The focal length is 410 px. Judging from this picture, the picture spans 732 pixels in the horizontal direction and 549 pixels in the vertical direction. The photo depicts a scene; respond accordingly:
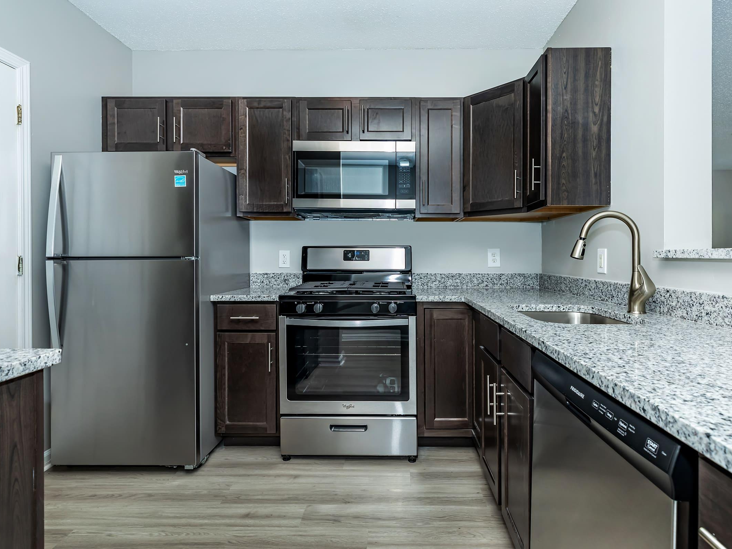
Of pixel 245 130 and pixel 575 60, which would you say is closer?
pixel 575 60

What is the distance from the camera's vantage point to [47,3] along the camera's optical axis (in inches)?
87.6

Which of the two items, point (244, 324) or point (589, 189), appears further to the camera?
point (244, 324)

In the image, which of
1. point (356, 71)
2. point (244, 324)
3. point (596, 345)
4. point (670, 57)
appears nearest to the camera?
point (596, 345)

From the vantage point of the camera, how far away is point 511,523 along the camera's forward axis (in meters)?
1.50

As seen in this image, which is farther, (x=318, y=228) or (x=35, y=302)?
(x=318, y=228)

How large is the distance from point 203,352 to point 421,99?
6.40 feet

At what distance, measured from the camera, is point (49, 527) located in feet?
5.64

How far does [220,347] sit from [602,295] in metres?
2.02

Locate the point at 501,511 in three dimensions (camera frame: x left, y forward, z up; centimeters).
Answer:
(-55, 164, -96)

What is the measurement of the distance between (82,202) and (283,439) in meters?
1.63

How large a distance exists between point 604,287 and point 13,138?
2.97 m

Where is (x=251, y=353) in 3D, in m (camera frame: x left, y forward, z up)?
(0.65, 2.32, -0.45)

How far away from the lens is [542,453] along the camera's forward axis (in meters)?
1.15

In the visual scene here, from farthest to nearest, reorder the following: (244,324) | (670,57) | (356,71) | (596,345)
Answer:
1. (356,71)
2. (244,324)
3. (670,57)
4. (596,345)

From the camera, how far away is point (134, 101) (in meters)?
2.54

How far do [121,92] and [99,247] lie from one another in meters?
1.33

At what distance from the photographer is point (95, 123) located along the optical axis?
2572 millimetres

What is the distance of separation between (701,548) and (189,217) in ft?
7.07

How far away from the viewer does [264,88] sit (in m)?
2.87

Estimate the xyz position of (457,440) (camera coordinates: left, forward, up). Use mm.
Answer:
(-548, 2409, -989)

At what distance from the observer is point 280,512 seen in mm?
1805

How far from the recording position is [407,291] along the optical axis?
238 cm
